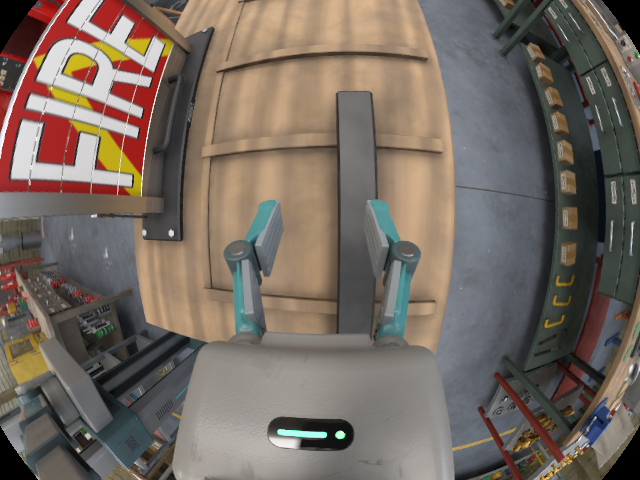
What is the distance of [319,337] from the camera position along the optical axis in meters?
0.061

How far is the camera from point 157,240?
11.19 inches

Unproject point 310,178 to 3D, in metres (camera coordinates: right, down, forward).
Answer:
(-0.011, -0.069, 0.245)

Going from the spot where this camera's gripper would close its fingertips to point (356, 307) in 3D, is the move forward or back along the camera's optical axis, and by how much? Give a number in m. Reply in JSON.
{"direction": "forward", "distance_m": 0.086}

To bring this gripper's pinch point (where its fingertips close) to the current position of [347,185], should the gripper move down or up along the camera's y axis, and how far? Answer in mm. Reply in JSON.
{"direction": "up", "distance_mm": 45}

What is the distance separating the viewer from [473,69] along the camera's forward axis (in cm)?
88.7

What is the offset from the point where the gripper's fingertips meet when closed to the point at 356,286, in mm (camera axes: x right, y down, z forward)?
(35, 55, 84)

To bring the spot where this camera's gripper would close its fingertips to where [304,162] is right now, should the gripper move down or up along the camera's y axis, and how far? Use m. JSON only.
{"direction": "up", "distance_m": 0.080}

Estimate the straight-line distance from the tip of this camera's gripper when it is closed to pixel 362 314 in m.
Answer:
0.129

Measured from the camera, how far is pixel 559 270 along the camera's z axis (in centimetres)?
73.6

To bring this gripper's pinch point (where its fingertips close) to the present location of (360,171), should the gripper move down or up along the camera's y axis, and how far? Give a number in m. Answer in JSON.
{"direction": "up", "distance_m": 0.059}

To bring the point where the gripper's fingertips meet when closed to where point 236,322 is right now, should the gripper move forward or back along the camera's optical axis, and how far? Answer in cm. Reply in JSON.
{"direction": "back", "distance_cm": 5.5}

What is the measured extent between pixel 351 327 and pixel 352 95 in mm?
248

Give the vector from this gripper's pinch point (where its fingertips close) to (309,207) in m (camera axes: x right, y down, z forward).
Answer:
(-0.014, -0.028, 0.113)

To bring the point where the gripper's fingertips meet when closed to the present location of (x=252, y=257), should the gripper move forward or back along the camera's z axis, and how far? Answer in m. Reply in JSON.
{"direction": "back", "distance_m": 0.032}

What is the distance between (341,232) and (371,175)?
6.4 cm

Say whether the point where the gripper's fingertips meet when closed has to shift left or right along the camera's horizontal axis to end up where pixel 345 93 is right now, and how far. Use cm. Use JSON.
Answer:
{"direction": "right", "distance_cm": 2.5}

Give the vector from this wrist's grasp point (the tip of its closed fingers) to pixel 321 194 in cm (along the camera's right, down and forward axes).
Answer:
(0.0, -4.2, 11.0)

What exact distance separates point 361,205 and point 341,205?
1.9 centimetres

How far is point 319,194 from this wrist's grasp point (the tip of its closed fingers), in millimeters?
118
